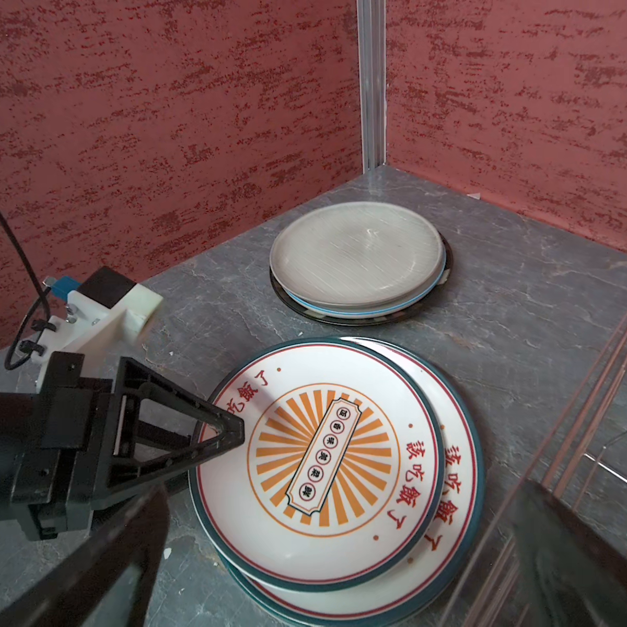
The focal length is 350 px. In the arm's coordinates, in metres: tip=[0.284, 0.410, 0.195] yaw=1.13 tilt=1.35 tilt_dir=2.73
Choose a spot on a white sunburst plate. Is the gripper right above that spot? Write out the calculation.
White sunburst plate: at (318, 501)
Where the gripper would land: below the picture
Error right in the picture ≈ -0.027 m
Error up in the picture ≈ 0.067 m
Picture right, in the arm's axes = (cos(yaw), sin(yaw)) = (cos(1.13), sin(1.13)) = (0.427, 0.904)
Picture up, in the arm's axes = (-sin(yaw), cos(yaw)) = (-0.904, 0.427)
Move = error right * picture right + error up * picture up = -0.027 * (0.427, 0.904) + 0.067 * (-0.904, 0.427) = (-0.072, 0.004) m
Target = tip + move = (0.284, 0.410) + (-0.072, 0.004) = (0.212, 0.414) m
Distance to move = sqrt((-0.072)^2 + 0.004^2) = 0.072 m
Lined up (within 0.02 m)? 0.072 >= 0.02, so no
